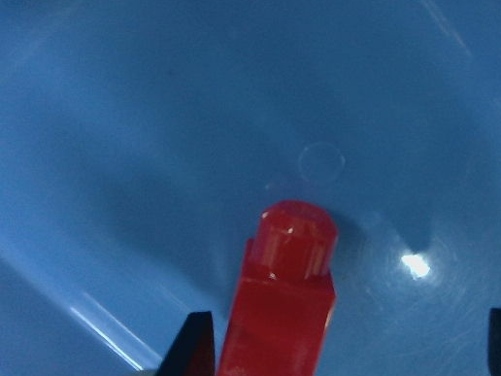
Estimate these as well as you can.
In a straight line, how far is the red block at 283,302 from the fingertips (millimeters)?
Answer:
Distance is 32 mm.
